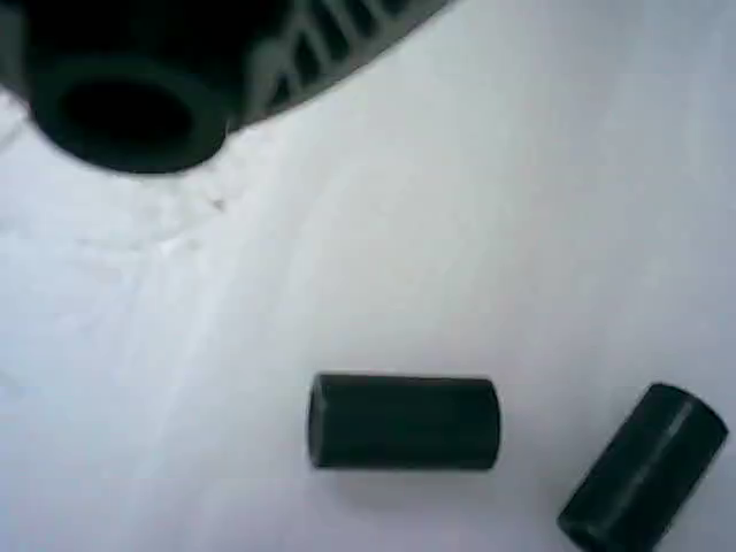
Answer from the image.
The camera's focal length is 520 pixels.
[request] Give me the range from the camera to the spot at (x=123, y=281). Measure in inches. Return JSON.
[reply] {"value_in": 9.5}
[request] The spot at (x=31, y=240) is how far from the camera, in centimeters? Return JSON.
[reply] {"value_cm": 23.7}
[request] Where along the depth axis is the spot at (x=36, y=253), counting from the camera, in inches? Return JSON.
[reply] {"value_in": 9.4}
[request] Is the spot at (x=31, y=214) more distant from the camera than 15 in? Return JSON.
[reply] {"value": false}
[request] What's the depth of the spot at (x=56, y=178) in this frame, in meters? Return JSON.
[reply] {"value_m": 0.233}
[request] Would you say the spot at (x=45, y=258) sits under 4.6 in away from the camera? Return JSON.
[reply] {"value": false}
